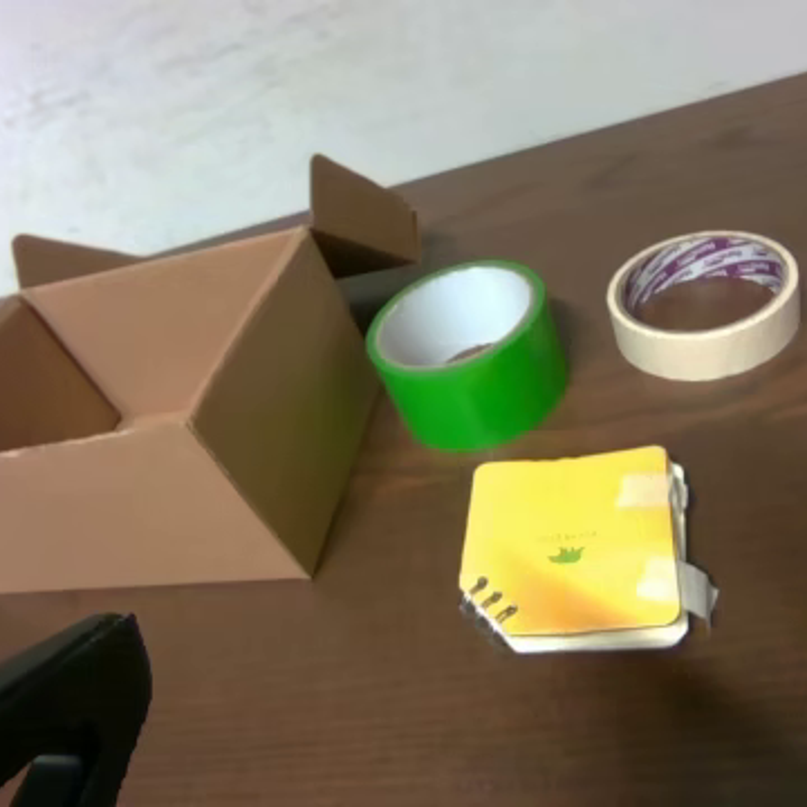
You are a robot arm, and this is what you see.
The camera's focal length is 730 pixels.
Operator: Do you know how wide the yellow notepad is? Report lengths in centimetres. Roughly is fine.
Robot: Measured across, the yellow notepad comes to 8 centimeters.
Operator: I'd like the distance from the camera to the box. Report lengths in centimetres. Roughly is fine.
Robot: The distance from the camera to the box is 26 centimeters.
